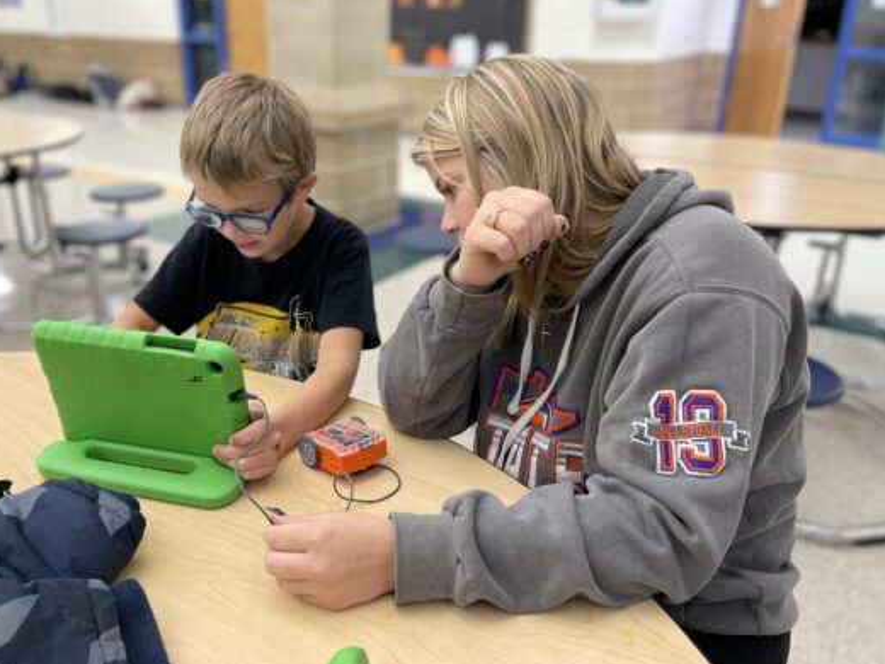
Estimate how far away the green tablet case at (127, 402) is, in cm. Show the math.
Edges: (56, 411), (249, 411)
Actual span ≈ 23.2 cm
Apparent span = 249 − 56 = 193 px
Focal length ≈ 790 px
Depth = focal length × actual span ÷ apparent span = 790 × 23.2 ÷ 193 = 95.0 cm
